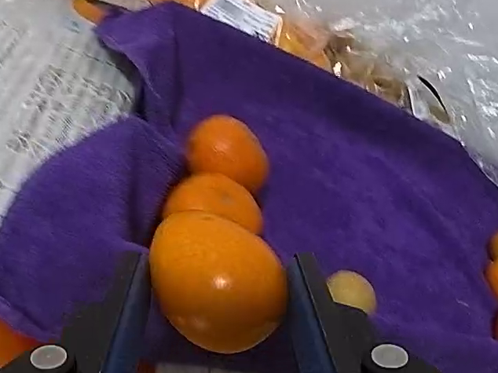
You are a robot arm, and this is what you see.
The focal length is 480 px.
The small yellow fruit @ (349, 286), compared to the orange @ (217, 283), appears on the right side in the image.
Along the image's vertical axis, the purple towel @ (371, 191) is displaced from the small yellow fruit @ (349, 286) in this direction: up.
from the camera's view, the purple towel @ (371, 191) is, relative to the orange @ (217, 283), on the right.
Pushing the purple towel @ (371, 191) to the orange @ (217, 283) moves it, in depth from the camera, closer
